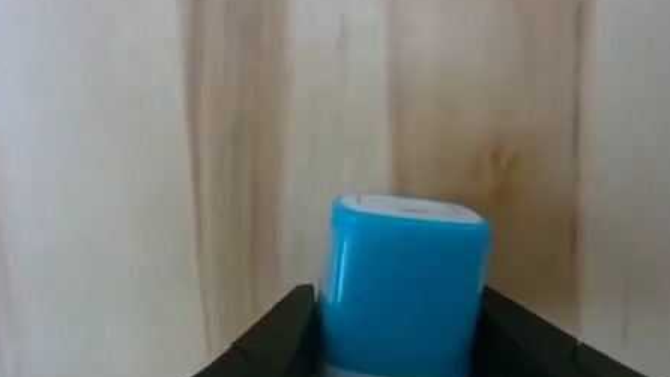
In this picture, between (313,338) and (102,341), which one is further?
(102,341)

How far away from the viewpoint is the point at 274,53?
10.3 cm

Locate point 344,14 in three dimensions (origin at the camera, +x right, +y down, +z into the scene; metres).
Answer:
(0.002, -0.035, 0.101)

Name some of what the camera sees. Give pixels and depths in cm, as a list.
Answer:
- blue charger plug (400, 295): 7.7 cm

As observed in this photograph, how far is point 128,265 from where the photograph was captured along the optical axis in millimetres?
112

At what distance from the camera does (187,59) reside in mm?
105

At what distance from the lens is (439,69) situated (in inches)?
3.99

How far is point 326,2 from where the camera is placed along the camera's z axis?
0.332ft

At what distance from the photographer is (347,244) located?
0.077 m

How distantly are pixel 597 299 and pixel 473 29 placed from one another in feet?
0.212

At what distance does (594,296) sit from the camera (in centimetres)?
10.5

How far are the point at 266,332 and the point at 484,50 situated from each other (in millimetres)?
70

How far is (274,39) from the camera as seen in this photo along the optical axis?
10.3 centimetres

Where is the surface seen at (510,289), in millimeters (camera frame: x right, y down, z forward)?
(39, 22, 106)

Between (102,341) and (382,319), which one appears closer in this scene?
(382,319)

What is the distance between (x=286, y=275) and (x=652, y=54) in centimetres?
9.0

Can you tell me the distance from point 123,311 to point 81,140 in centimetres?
4.0
